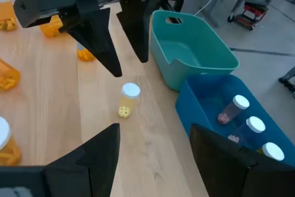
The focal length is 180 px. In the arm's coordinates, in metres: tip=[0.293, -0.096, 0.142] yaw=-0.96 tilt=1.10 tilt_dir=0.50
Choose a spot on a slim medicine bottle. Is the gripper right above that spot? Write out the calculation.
Slim medicine bottle: at (127, 99)
Where the gripper would land: (118, 194)
Offset right in the picture ≈ -0.003 m
Offset up in the picture ≈ 0.113 m
Picture right, in the arm's axes = (cos(yaw), sin(yaw)) = (cos(-0.96), sin(-0.96)) = (0.574, -0.819)
Picture up, in the arm's axes = (-sin(yaw), cos(yaw)) = (0.819, 0.574)
Move = offset right × picture right + offset up × picture up = -0.003 × (0.574, -0.819) + 0.113 × (0.819, 0.574) = (0.091, 0.067) m
Goal = tip + move = (0.293, -0.096) + (0.091, 0.067) = (0.384, -0.029) m
Length of the move = √(0.091² + 0.067²) = 0.113 m
Lined up (within 0.02 m)? 0.113 ≥ 0.02, so no
